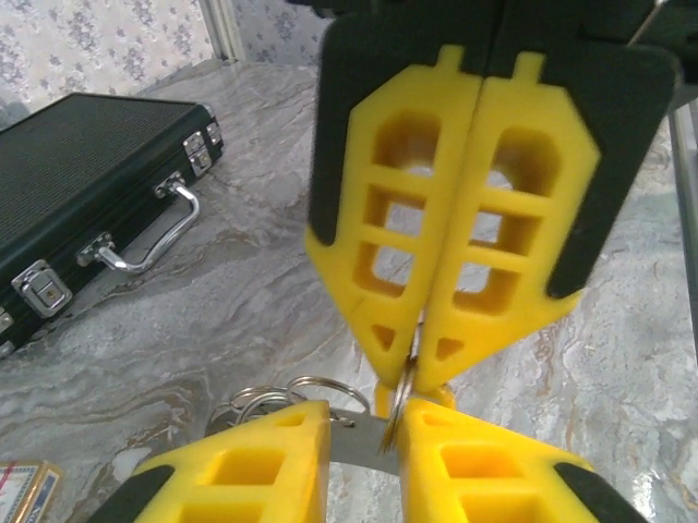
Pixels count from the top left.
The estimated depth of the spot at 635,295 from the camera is 30 cm.
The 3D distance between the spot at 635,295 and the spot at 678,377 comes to 6 cm.
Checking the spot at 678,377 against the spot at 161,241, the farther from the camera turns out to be the spot at 161,241.
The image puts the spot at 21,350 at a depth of 31 cm.
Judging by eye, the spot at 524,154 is 8 cm from the camera.
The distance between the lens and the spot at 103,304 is 34 cm.
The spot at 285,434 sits 7 cm from the camera.
